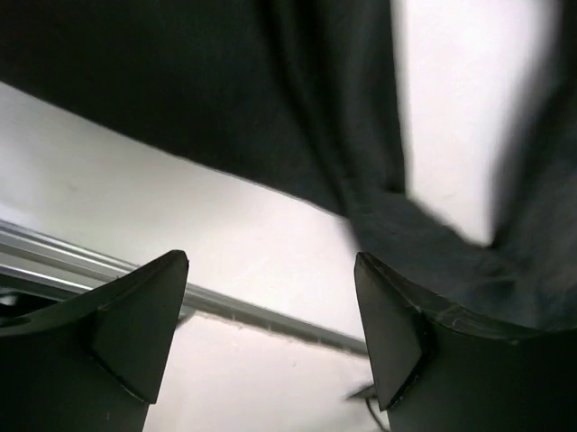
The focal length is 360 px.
### How far does the camera sit from the surface at x=375, y=371?
0.116 meters

### How far does the camera sit from the dark fabric near x=225, y=90?
0.186 meters

### How far does the camera sit from the surface at x=526, y=82?
0.224 meters

### How far does the camera sit from the surface at x=421, y=373?
0.077 meters

